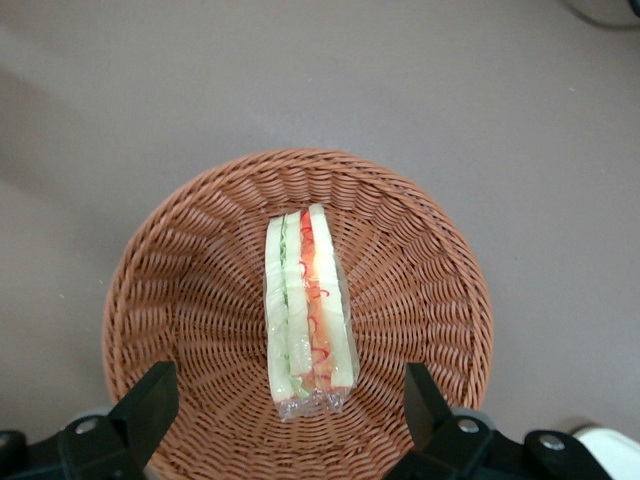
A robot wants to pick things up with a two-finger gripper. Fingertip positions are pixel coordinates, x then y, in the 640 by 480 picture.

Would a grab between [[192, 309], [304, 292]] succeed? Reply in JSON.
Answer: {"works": false, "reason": "finger_hits_object"}

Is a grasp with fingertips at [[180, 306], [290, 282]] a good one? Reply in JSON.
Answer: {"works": false, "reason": "slips"}

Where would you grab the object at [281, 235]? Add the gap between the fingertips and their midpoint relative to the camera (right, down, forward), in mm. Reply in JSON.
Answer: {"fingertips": [[250, 337], [366, 320]], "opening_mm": 74, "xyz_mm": [-9, 53, 246]}

